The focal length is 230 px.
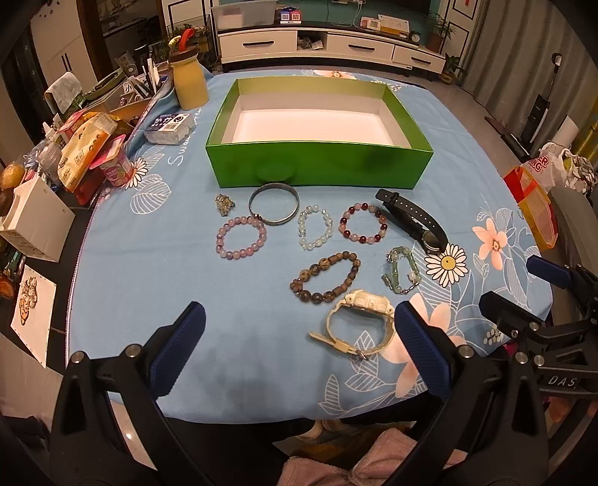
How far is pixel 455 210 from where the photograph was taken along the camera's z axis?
29.0 cm

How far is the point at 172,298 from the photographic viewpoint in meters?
0.218

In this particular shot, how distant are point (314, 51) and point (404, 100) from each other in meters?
1.513

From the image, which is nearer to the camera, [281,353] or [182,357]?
[182,357]

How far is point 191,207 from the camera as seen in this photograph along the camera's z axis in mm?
277

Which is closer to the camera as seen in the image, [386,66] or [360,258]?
[360,258]

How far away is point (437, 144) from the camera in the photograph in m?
0.370

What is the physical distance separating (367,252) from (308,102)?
11.89 inches

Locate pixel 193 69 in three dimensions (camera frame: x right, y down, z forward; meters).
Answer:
(-0.215, -0.340, 0.337)

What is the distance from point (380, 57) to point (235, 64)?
1237 millimetres

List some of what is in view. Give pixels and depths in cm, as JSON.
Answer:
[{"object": "empty green box", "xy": [319, 168], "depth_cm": 26.8}]

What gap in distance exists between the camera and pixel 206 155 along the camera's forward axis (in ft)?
1.067

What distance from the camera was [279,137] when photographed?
0.343 meters

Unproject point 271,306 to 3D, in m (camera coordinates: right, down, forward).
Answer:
(-0.027, 0.069, 0.221)

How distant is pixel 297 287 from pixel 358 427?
0.497 metres

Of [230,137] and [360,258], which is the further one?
[230,137]

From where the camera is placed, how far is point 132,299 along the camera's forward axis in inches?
8.34

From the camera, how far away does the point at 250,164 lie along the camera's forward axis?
257 millimetres
